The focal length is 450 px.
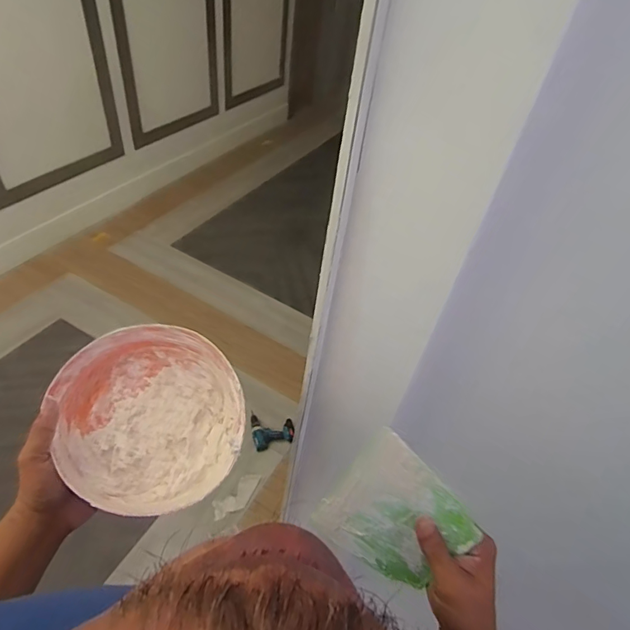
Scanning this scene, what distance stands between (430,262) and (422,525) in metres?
0.25

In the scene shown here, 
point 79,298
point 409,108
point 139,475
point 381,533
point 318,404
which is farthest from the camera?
point 79,298

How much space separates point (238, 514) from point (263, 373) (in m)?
1.05

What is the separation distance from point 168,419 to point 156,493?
0.09m

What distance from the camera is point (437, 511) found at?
415mm

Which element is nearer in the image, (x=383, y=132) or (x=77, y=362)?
(x=383, y=132)

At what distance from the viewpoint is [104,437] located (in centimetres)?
52.2

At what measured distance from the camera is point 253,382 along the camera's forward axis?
2.24 m

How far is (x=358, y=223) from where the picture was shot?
423 mm

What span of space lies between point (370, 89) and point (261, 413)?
2015 millimetres

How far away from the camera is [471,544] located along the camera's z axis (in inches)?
16.19

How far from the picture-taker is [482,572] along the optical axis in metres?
0.41

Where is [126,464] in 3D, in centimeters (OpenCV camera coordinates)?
(-21.6, 17.2, 51.1)

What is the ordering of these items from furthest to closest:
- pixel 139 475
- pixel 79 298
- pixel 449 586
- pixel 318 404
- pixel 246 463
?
pixel 79 298 → pixel 246 463 → pixel 318 404 → pixel 139 475 → pixel 449 586

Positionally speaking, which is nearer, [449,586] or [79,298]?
[449,586]

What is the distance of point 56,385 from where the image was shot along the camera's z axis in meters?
0.50

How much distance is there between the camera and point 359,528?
47.0 cm

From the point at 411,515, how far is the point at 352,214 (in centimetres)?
29.3

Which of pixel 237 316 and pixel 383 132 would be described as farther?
pixel 237 316

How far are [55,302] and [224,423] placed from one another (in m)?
2.48

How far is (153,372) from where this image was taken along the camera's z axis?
564mm

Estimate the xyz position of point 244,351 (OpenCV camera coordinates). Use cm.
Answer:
(-45.9, 24.0, 291.9)

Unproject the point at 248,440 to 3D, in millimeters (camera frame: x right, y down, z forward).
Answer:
(-322, 610, 2170)
